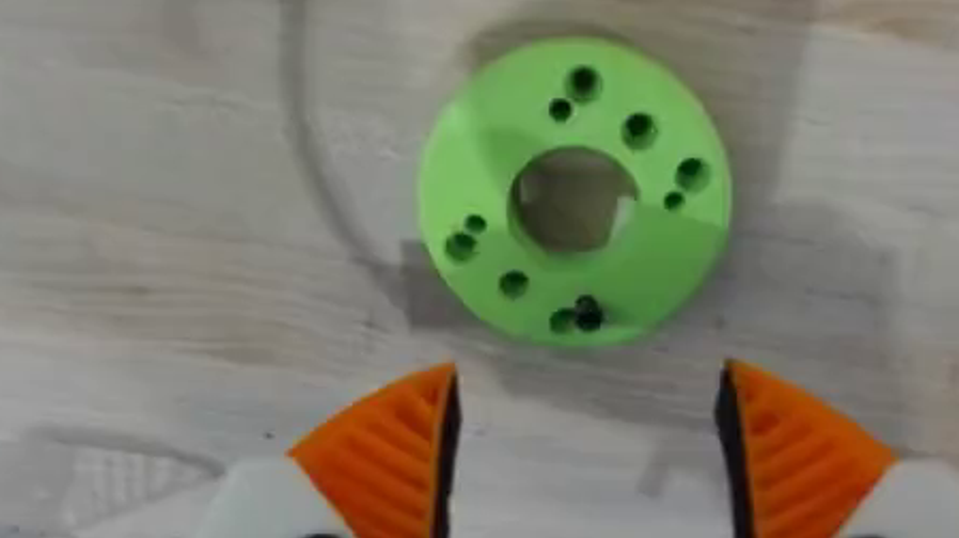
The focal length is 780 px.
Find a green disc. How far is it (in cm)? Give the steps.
Position in the image: (573, 95)
Opposite edges: (465, 85), (683, 302)
Size in pixels = sqrt((683 - 465)^2 + (302 - 85)^2) = 308 px
True size: about 8.7 cm
Distance = focal length * true size / size in pixels = 780 * 8.7 / 308 = 22.0 cm
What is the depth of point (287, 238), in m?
0.248
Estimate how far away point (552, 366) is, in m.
0.268
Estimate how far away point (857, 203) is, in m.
0.240
